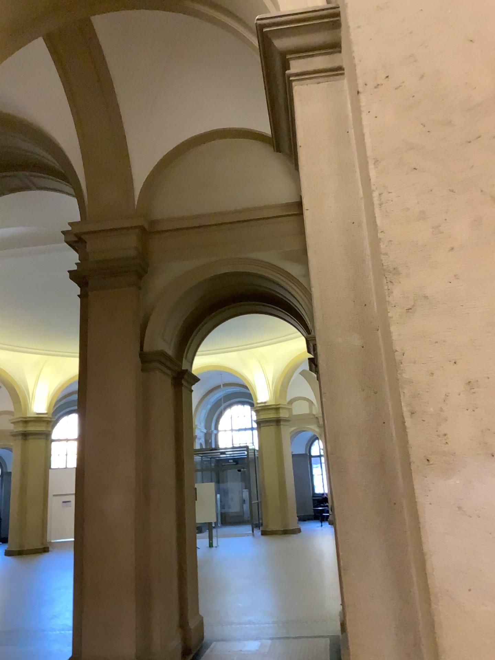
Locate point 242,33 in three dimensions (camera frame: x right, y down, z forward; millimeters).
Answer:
(-14, -1019, 1933)

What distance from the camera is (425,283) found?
1.40 metres

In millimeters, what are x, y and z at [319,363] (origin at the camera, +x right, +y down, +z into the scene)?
(209, 115, 1562)

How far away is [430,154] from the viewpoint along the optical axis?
4.88 ft

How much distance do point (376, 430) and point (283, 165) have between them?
1.12 m

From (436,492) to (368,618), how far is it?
411 millimetres

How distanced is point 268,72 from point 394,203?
0.78 m

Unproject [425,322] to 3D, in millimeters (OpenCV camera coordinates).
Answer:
(446, -2, 1368)

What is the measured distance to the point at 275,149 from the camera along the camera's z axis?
6.96ft

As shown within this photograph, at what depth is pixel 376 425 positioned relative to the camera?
150cm

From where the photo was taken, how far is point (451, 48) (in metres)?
1.57

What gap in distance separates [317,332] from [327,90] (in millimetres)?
815

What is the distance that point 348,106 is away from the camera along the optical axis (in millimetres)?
1734

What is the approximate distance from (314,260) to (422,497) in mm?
743

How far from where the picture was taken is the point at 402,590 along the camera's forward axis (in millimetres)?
1327

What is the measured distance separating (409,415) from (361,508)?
12.5 inches

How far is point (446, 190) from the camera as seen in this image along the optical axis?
1452mm

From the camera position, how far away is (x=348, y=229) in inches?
65.4
